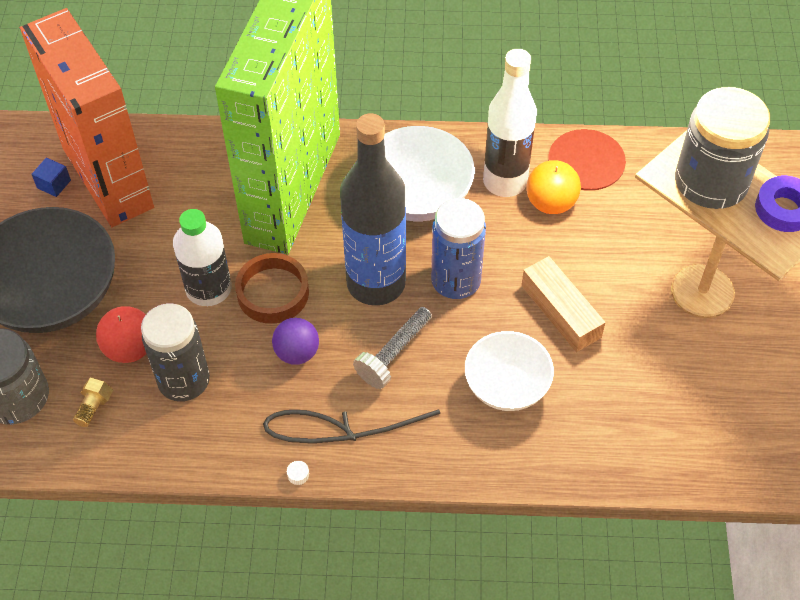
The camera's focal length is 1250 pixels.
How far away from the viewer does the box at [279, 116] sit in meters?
1.43 meters.
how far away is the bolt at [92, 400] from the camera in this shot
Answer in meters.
1.47 meters.
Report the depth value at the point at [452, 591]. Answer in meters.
2.22 meters.
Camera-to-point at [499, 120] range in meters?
1.55 meters.
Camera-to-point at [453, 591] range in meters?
2.22 meters.
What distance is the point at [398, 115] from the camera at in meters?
2.84 meters.
